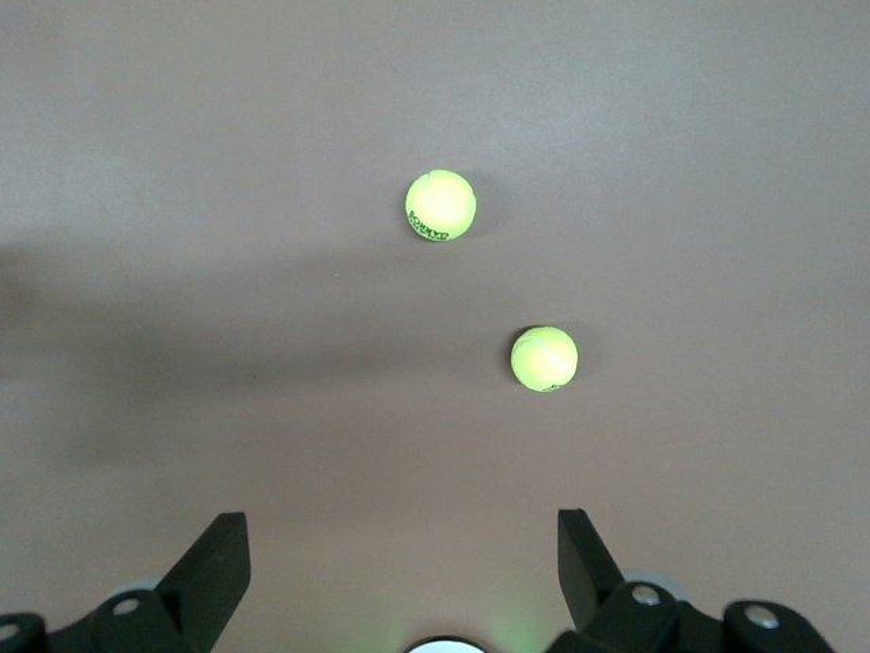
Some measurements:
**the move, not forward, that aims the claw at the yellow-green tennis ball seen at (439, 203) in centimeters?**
1.5 centimetres to the right and 13.7 centimetres up.

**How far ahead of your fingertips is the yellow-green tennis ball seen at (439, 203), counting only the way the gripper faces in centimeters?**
About 34.0 centimetres.

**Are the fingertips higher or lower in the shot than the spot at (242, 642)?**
Higher.

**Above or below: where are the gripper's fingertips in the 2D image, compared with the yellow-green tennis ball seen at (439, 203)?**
Below.

